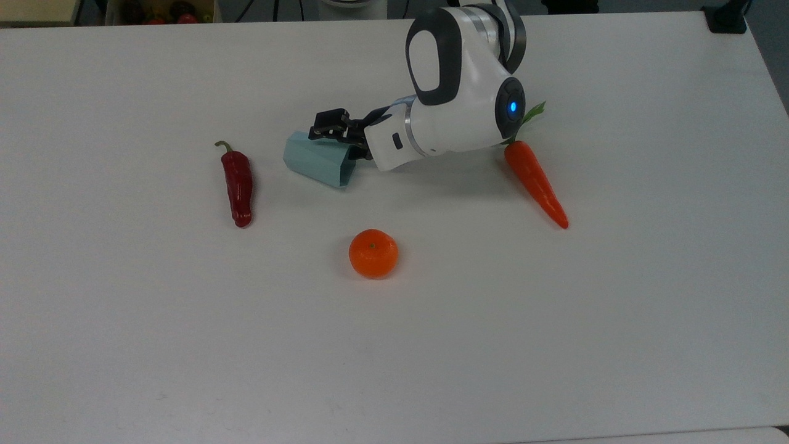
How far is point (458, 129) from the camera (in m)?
0.672
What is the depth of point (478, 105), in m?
0.646
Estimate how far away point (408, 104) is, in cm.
72.8
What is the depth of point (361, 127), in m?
0.798
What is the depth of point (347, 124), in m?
0.805
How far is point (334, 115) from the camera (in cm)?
79.9
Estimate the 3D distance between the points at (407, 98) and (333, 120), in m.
0.123
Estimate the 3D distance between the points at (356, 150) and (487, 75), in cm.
33.1
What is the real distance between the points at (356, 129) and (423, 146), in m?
0.127
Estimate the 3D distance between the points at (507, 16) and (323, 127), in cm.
29.9
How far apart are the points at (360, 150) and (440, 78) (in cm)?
28.8
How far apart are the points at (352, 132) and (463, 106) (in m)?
0.212
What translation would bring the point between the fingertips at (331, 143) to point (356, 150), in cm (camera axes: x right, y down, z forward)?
4.0, 0.8, 1.5
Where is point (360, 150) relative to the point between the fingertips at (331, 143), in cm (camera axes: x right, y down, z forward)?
4.6, 1.0, 0.7
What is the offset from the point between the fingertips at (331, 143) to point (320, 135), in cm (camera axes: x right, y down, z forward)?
-1.1, -0.5, -5.5
